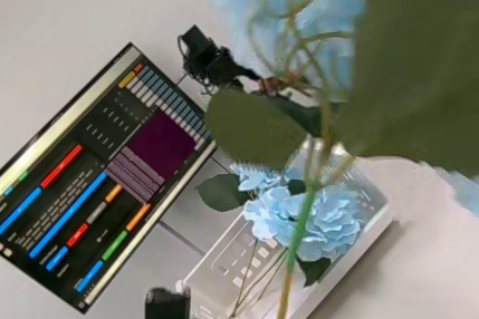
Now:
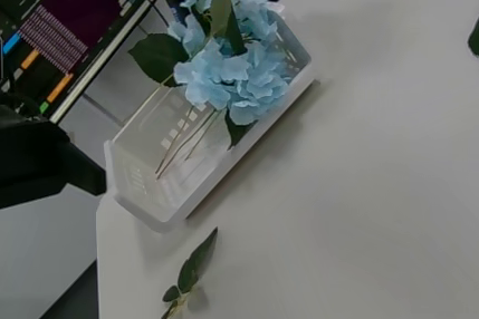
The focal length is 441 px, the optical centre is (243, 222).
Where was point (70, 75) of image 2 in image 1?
[148, 205]
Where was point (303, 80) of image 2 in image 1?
[381, 221]
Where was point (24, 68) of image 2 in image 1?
[107, 201]
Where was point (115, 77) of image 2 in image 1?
[189, 204]
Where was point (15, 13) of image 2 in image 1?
[103, 155]
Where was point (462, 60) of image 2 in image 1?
out of view
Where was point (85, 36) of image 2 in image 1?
[163, 170]
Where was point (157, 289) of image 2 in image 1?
out of view
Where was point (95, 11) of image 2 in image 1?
[172, 148]
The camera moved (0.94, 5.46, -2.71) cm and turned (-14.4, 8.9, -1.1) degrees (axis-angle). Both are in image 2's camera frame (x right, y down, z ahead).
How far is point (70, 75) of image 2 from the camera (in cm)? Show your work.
Match in image 1: (148, 205)
Lens distortion: small
Without the rotation = (148, 205) rotated by (14.4, -8.9, 1.1) degrees = (68, 84)
Shift in y = 84 - 75 = 9 px, too small to triangulate
Depth by eye ~ 191.2 cm
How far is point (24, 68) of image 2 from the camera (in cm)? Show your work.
Match in image 1: (107, 201)
Lens distortion: small
Without the rotation = (107, 201) rotated by (14.4, -8.9, 1.1) degrees = (20, 77)
Shift in y = 77 - 68 = 9 px, too small to triangulate
Depth by eye ~ 179.8 cm
